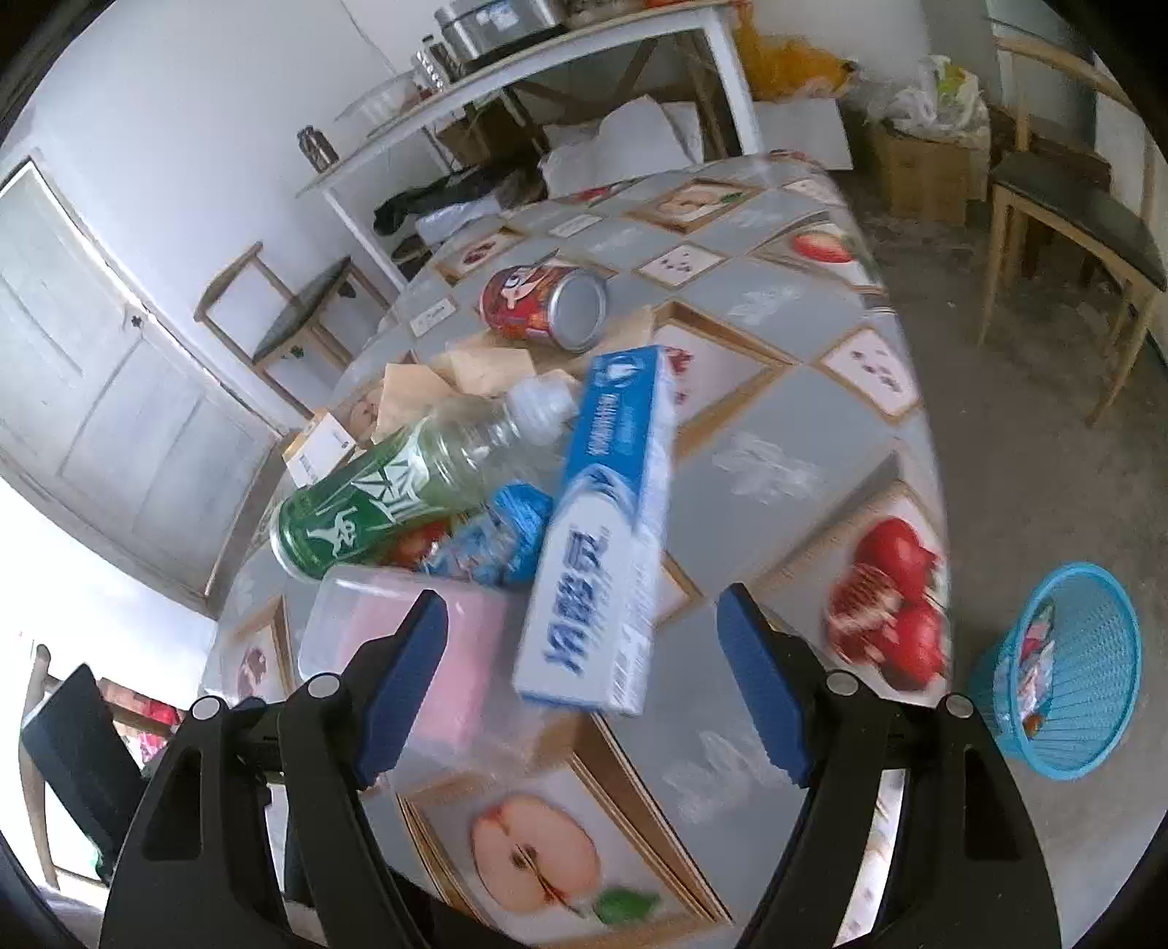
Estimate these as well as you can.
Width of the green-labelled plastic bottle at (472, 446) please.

5.9 centimeters.

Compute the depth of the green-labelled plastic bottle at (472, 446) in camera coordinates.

24.8 centimeters.

